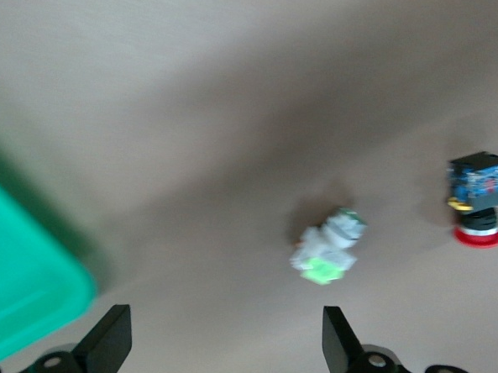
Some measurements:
Q1. Is the green tray at (x=36, y=289) on the left or right of the gripper as seen in the photo?
1) right
2) left
A1. 2)

Q2. The green tray at (x=36, y=289) — how far ahead of the fingertips along the approach axis?
1) 193 mm
2) 117 mm
A2. 2)

